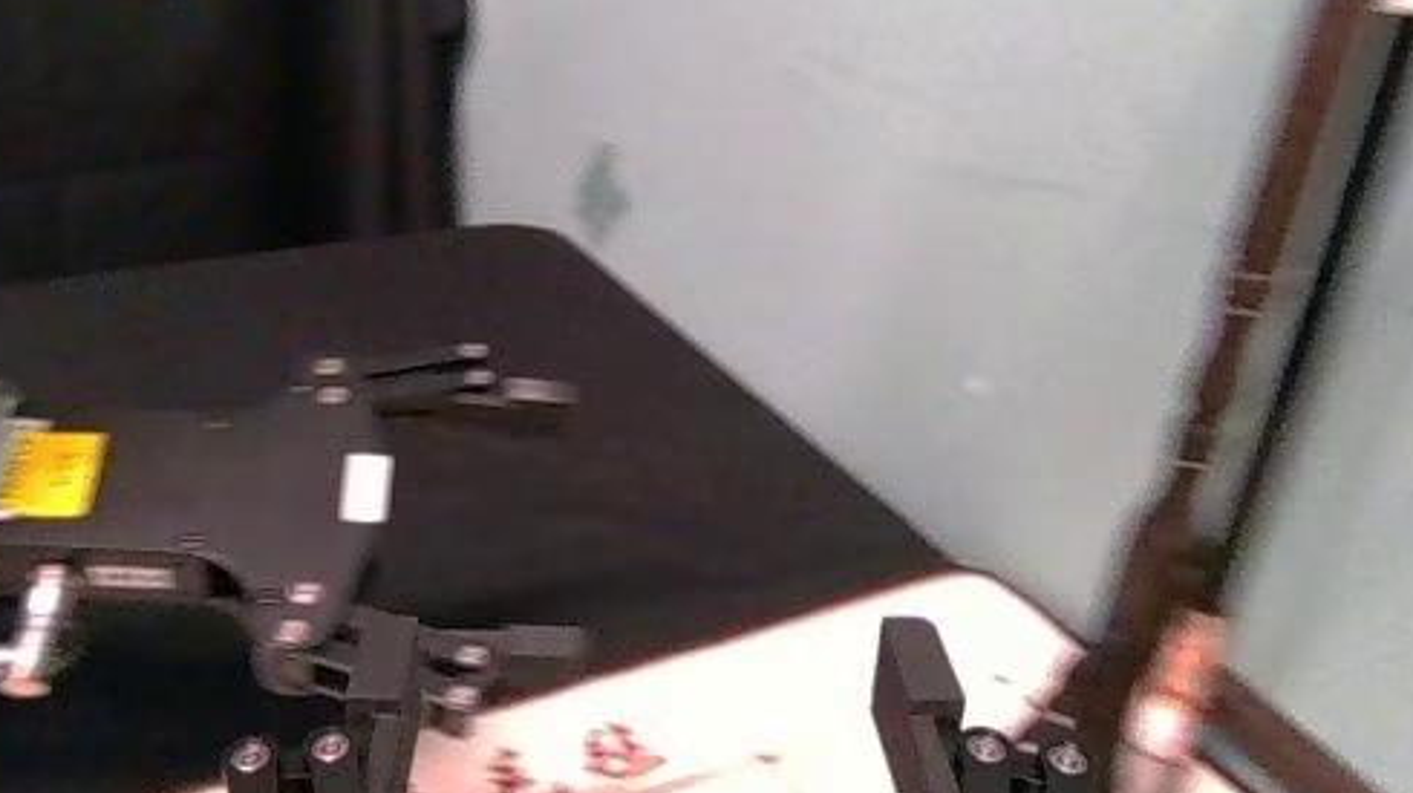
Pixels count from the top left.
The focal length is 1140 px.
Prompt: How wide is the yellow sticker from the gripper's point of view in m?
Response: Roughly 0.021 meters.

Prompt: Give me the depth of the yellow sticker. (in m)
Response: It's about 0.273 meters away.

